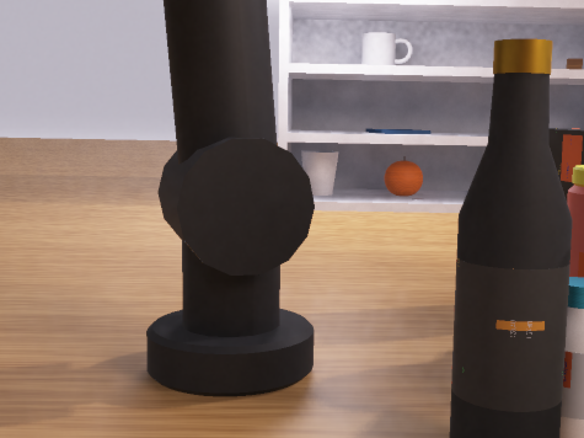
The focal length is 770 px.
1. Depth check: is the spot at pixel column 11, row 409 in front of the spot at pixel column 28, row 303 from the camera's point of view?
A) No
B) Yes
B)
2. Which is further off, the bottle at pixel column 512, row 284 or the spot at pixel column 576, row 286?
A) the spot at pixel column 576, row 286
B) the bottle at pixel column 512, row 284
A)
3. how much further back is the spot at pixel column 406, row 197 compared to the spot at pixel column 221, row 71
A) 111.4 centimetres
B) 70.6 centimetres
A)
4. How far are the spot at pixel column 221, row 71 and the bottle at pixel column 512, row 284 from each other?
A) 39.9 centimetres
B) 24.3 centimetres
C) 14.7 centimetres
B)
